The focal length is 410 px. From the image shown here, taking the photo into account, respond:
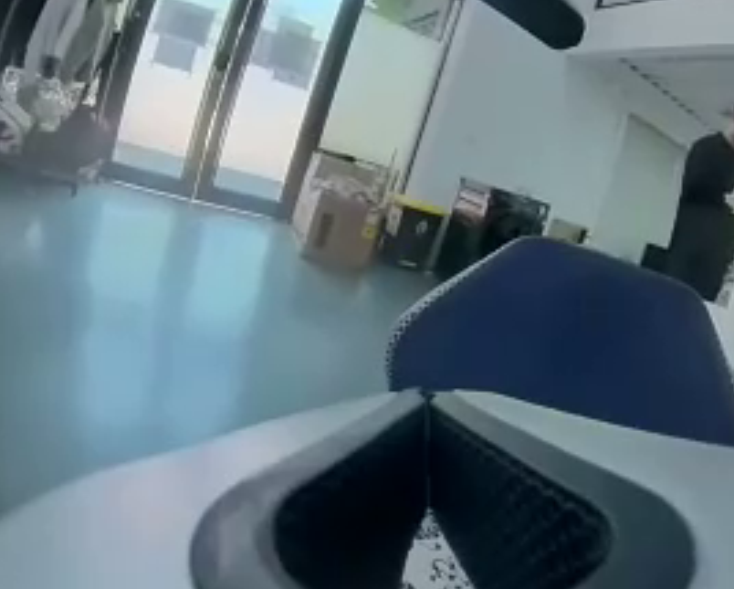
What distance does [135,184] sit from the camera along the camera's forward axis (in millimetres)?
2886

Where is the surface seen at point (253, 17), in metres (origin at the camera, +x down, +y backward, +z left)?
(-2.012, -2.605, 0.910)

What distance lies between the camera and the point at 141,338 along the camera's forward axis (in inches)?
54.86

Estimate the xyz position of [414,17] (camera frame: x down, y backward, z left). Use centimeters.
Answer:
(-230.5, -293.3, -36.8)

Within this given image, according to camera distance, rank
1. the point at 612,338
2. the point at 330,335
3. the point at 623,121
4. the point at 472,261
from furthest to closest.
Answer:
the point at 623,121 → the point at 472,261 → the point at 330,335 → the point at 612,338

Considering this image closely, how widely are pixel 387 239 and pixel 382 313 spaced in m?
0.999

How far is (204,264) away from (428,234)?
5.528ft

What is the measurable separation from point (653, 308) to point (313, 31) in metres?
3.195

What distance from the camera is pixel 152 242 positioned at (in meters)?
2.129

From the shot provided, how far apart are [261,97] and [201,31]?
67.2 cm

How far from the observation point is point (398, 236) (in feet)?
10.054

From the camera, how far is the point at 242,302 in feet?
6.204

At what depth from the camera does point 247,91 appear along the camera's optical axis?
111.92 inches

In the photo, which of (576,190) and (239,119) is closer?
(239,119)

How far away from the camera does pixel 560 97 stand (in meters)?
3.389

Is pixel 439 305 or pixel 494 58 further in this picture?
pixel 494 58

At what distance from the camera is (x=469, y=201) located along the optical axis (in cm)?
298.2

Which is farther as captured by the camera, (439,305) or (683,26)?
(683,26)

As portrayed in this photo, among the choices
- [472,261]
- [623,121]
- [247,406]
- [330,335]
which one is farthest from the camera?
[623,121]

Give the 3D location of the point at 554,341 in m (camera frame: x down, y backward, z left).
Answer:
(0.062, -0.470, -0.221)

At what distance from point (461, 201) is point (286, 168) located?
4.670 feet

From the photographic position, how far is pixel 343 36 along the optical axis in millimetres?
2829

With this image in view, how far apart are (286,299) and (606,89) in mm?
3878
